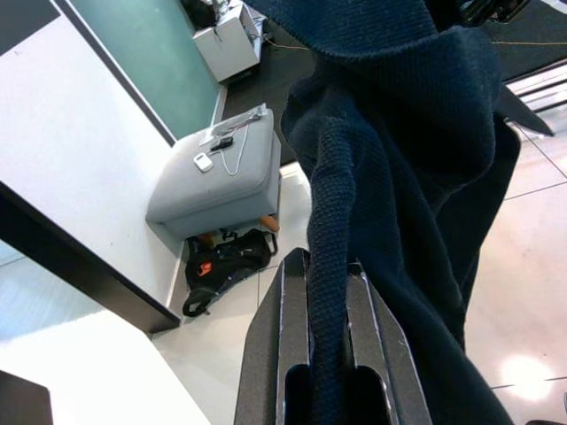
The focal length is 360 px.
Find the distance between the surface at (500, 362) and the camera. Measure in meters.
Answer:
0.84
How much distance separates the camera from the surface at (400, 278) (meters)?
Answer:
0.10
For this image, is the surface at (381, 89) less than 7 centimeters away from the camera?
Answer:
no
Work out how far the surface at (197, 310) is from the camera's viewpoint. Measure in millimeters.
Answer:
1241
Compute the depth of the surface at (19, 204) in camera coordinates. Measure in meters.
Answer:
0.91
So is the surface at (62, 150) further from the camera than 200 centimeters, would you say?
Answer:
no
